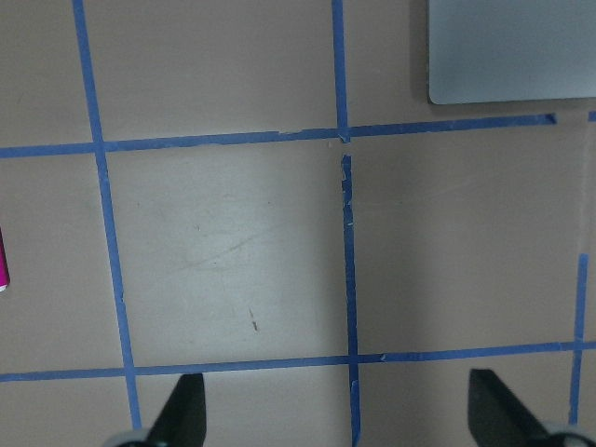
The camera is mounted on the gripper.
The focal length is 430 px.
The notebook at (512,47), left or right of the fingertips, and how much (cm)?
That's 18.2 cm right.
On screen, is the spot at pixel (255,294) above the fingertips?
Yes.
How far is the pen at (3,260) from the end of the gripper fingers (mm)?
Approximately 423 mm.
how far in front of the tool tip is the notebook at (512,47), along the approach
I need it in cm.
Close to 26.4 cm.
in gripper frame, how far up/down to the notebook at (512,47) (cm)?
Move the gripper 19.3 cm up.
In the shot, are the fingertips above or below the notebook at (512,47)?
In the shot, the fingertips are below the notebook at (512,47).
